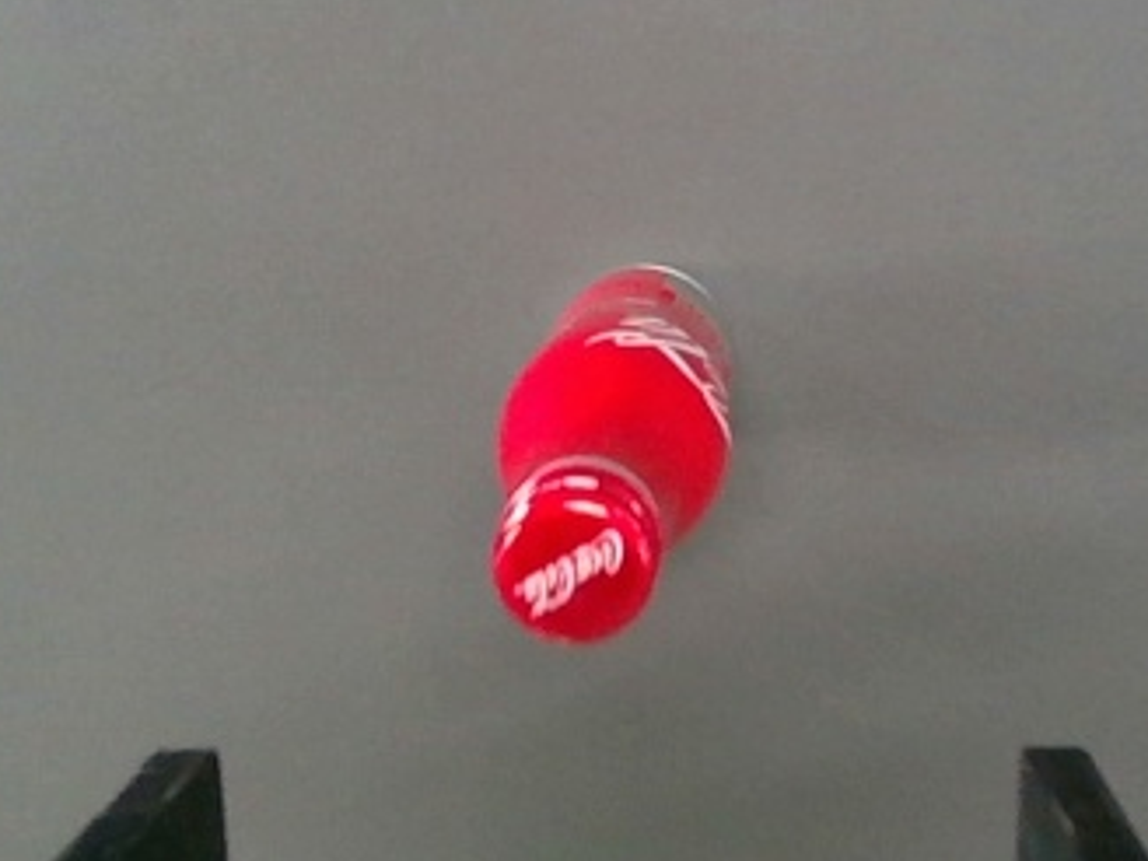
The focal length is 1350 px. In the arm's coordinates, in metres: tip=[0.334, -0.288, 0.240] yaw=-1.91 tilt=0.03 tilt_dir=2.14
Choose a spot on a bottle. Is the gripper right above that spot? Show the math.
Bottle: at (617, 414)
Where the gripper would land: (643, 564)
Error right in the picture ≈ -0.008 m
Error up in the picture ≈ 0.016 m
Picture right, in the arm's axes = (cos(yaw), sin(yaw)) = (cos(-1.91), sin(-1.91)) = (-0.333, -0.943)
Picture up, in the arm's axes = (-sin(yaw), cos(yaw)) = (0.943, -0.333)
Move = error right · picture right + error up · picture up = -0.008 · (-0.333, -0.943) + 0.016 · (0.943, -0.333) = (0.018, 0.002) m
New position = tip + move = (0.334, -0.288) + (0.018, 0.002) = (0.352, -0.286) m
Distance to move = √(0.018² + 0.002²) = 0.018 m
Lined up (within 0.02 m)? 0.018 < 0.02, so yes
